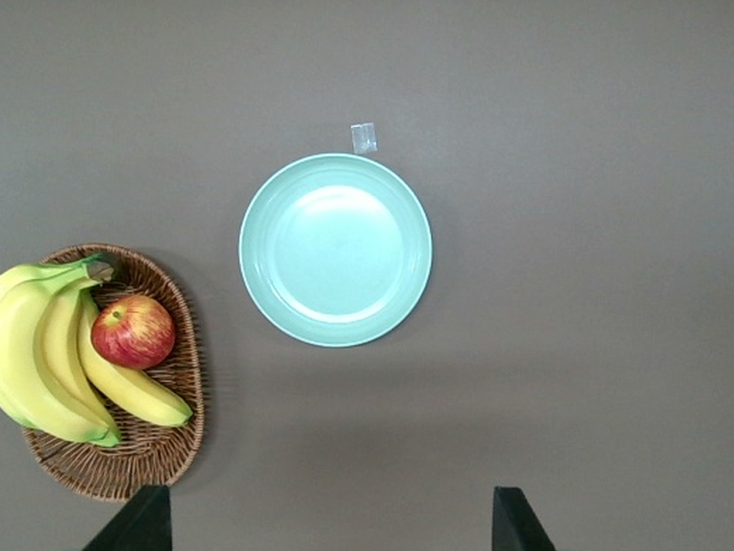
Check whether the camera can see a pale green plate. Reply YES or NO.
YES
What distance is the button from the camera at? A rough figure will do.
I can't answer that: there isn't a button in the photo.
What's the distance between point 333,244 and the wicker basket near 147,458? A rough figure will do.
Best guess: 0.32 meters.
Can you tell if point 707,202 is more than 1 meter away from the camera? Reply YES or NO.
NO
distance from camera to point 321,376? A rough figure will do.
0.59 meters.
